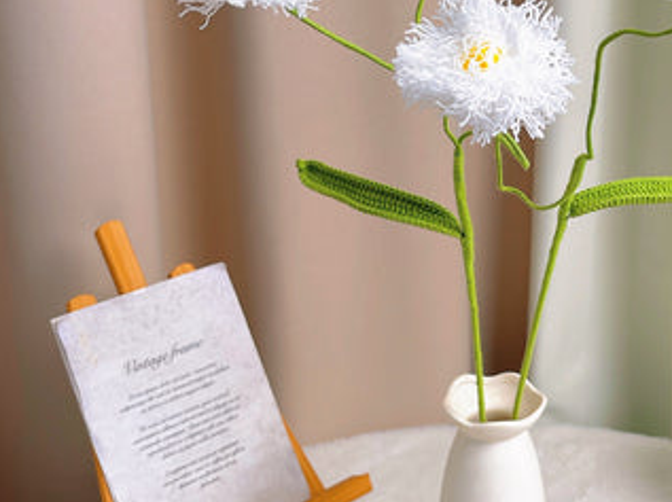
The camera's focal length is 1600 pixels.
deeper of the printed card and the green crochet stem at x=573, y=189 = printed card
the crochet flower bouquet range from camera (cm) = 72.7
